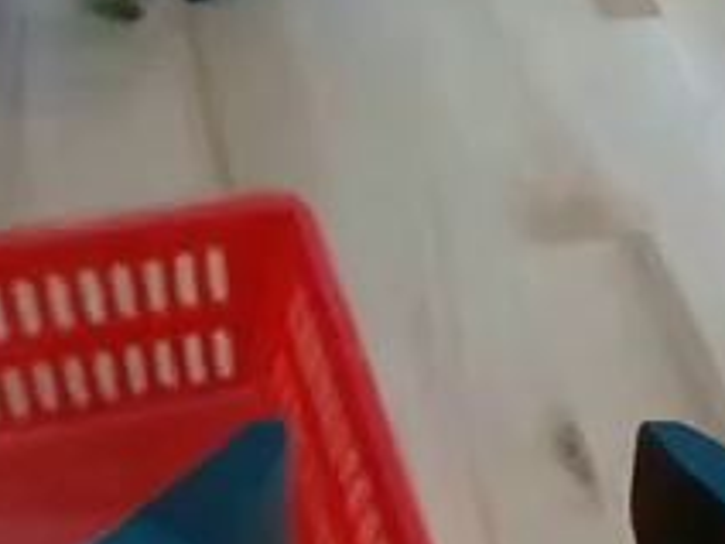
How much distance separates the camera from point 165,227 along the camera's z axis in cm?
24.2

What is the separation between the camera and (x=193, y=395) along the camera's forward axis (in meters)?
0.271

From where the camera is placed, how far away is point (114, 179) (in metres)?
0.325

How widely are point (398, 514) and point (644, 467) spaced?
102 millimetres

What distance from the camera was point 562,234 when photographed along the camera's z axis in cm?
32.6

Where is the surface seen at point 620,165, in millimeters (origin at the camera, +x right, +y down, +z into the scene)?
(80, -33, 346)

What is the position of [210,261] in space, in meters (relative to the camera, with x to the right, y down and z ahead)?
(-0.034, -0.002, 0.251)

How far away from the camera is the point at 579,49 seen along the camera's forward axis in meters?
0.381

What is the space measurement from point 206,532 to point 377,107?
284mm

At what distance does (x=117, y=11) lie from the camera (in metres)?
0.373

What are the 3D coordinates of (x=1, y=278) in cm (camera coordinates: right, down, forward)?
(-7.7, 0.1, 23.8)

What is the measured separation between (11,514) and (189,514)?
7.33 inches

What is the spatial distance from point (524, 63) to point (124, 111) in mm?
132

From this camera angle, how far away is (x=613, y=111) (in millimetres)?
362

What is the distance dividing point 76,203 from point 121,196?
0.041 feet

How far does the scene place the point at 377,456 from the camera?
0.683ft

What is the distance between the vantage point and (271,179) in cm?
33.0

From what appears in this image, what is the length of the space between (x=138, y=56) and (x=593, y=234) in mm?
154
